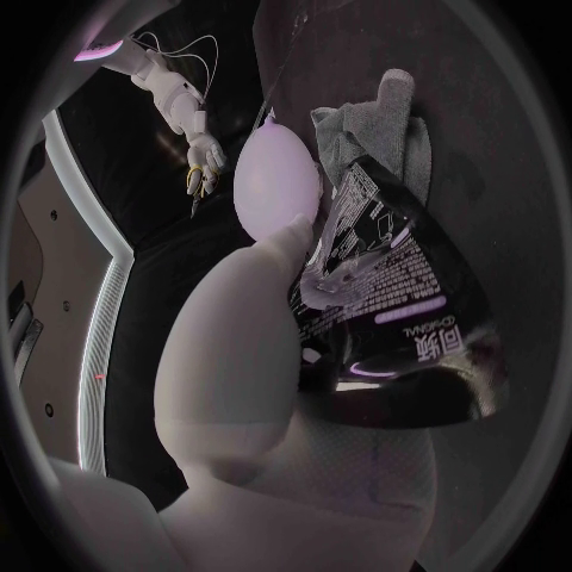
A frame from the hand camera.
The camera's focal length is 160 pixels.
Operator: Depth-wise, the surface at (303, 150) or the surface at (175, 296): which comes first?
Robot: the surface at (303, 150)
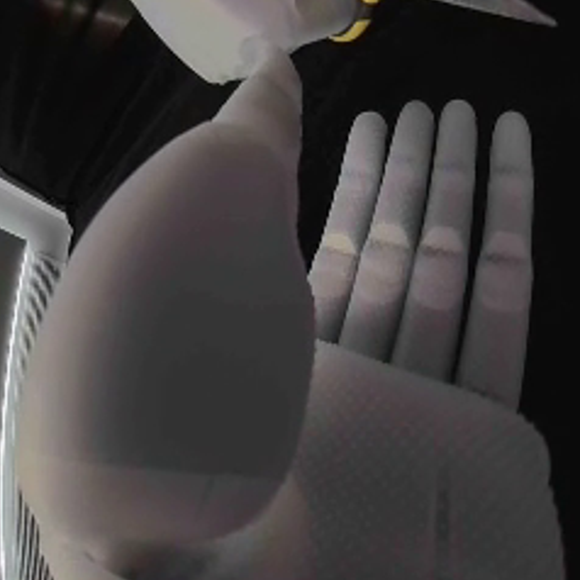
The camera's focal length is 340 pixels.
Operator: Depth-wise, the surface at (84, 74) or the surface at (332, 130): which comes first?
Robot: the surface at (332, 130)
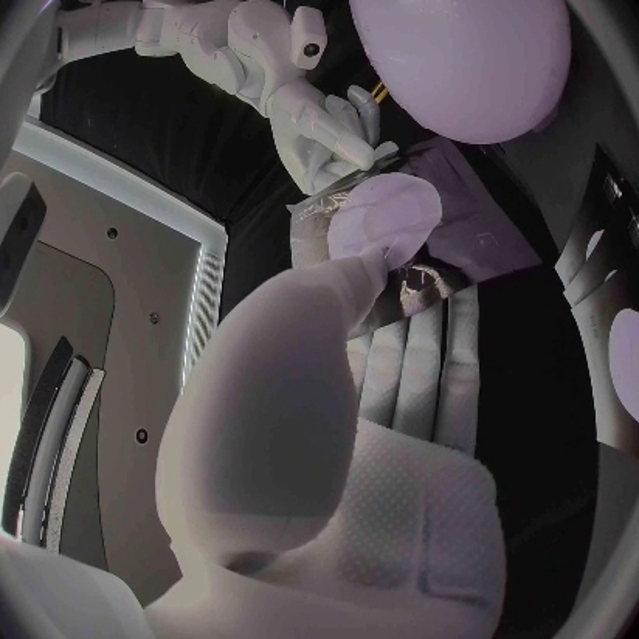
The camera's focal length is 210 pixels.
Operator: Depth-wise, the surface at (154, 179) or the surface at (155, 135): which comes first?
Robot: the surface at (155, 135)
